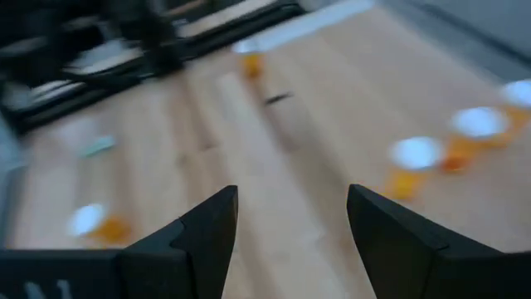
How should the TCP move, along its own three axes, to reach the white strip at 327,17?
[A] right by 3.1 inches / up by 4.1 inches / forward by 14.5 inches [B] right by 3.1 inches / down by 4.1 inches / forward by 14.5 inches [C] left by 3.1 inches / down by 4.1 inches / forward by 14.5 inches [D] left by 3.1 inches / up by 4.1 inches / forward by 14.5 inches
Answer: A
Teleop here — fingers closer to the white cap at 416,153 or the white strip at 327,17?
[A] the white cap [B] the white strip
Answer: A
